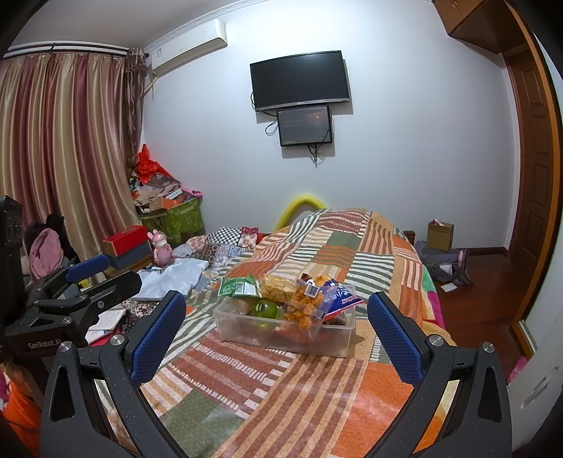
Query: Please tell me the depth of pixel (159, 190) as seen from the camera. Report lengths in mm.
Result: Roughly 1848 millimeters.
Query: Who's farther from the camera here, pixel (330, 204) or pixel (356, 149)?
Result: Pixel (330, 204).
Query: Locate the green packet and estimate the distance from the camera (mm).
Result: (239, 287), 392 millimeters
